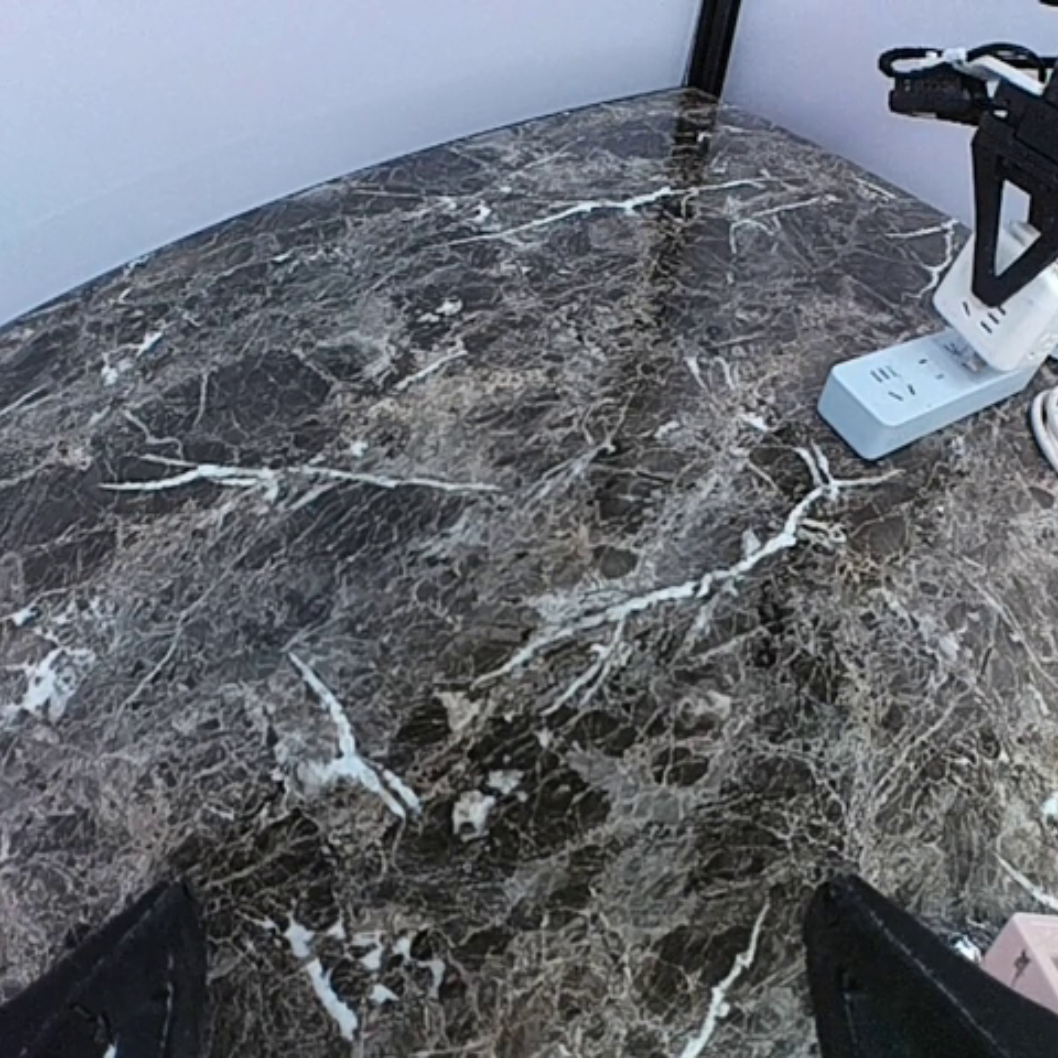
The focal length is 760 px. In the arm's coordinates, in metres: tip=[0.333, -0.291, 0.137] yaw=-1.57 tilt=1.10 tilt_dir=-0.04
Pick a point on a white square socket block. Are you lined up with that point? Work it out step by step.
White square socket block: pixel (1012, 336)
Where the gripper would land if lowered vertically: (481, 997)
Error right in the image ≈ 0.249 m
Error up in the image ≈ 0.245 m
Image right, in the arm's axes = (cos(yaw), sin(yaw)) = (cos(-1.57), sin(-1.57)) = (0.001, -1.000)
Image up, in the arm's axes = (-sin(yaw), cos(yaw)) = (1.000, 0.001)
Move = error right · image right + error up · image up = 0.249 · (0.001, -1.000) + 0.245 · (1.000, 0.001) = (0.245, -0.249) m
Goal = tip + move = (0.333, -0.291) + (0.245, -0.249) = (0.578, -0.540) m
Length of the move = √(0.245² + (-0.249)²) = 0.349 m
Lined up (within 0.02 m)? 0.349 ≥ 0.02, so no
